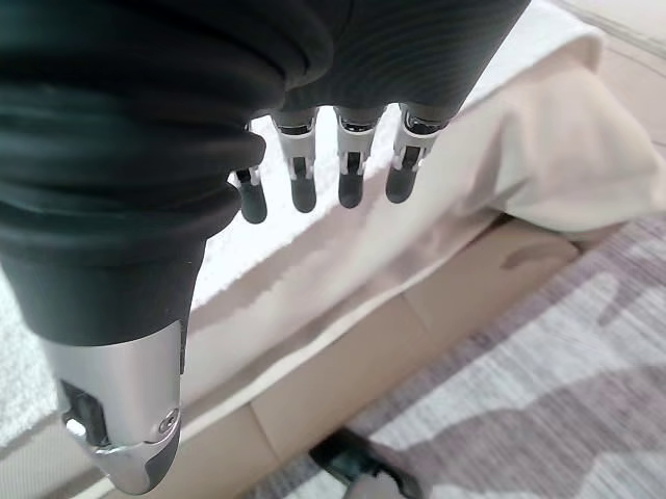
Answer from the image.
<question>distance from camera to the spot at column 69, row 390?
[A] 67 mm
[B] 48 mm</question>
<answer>[A] 67 mm</answer>
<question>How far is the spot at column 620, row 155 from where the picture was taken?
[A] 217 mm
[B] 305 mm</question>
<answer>[B] 305 mm</answer>
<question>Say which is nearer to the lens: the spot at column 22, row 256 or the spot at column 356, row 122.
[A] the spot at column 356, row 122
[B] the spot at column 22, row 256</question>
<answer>[B] the spot at column 22, row 256</answer>
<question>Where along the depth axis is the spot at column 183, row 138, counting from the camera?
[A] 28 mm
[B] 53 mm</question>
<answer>[B] 53 mm</answer>
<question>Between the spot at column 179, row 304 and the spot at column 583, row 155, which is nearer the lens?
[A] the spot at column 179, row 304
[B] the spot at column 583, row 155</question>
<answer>[A] the spot at column 179, row 304</answer>
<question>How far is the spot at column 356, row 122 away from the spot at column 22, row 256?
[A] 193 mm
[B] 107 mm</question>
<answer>[B] 107 mm</answer>
